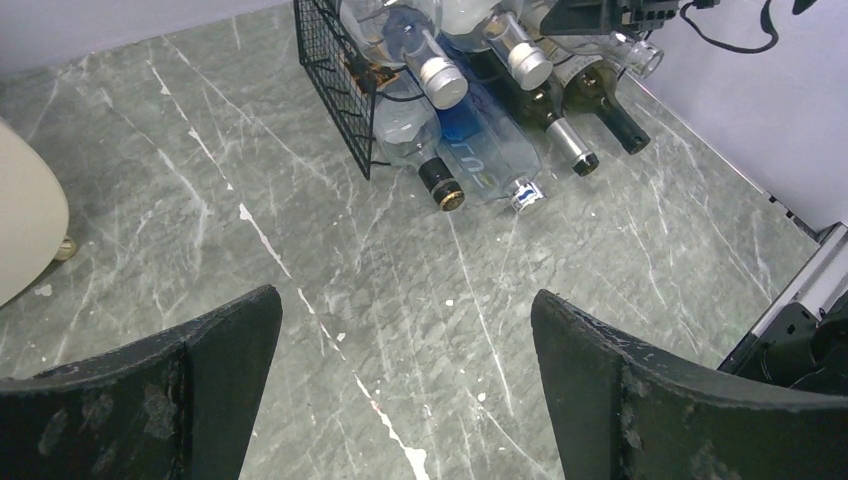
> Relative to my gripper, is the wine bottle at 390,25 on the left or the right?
left
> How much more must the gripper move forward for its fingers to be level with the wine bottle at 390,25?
29.7cm
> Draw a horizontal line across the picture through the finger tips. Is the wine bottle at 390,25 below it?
no
